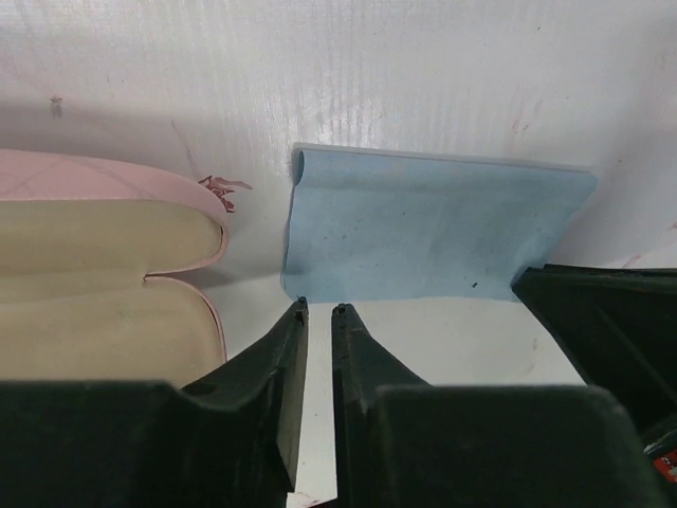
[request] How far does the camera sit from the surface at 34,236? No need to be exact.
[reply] about 5 in
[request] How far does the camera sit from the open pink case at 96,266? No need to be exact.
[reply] about 5 in
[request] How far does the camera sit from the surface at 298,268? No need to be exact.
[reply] about 7 in
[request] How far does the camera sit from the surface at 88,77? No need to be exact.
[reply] about 4 in
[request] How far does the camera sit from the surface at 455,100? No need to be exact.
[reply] about 6 in
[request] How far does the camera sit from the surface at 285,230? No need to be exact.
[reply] about 6 in
